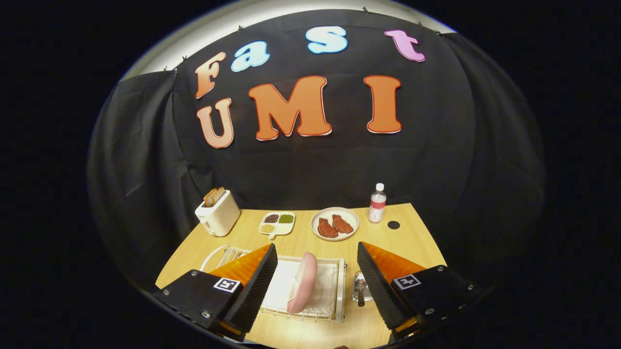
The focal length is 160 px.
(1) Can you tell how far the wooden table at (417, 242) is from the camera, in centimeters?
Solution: Close to 45.3 centimeters.
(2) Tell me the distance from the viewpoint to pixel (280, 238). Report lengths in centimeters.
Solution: Looks like 57.6 centimeters.
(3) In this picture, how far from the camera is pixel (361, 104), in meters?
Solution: It's about 0.528 meters away.
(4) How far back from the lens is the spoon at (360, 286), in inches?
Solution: Roughly 11.8 inches.
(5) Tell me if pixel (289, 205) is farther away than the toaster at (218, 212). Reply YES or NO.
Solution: YES
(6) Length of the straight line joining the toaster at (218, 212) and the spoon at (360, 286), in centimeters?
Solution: Roughly 58.1 centimeters.
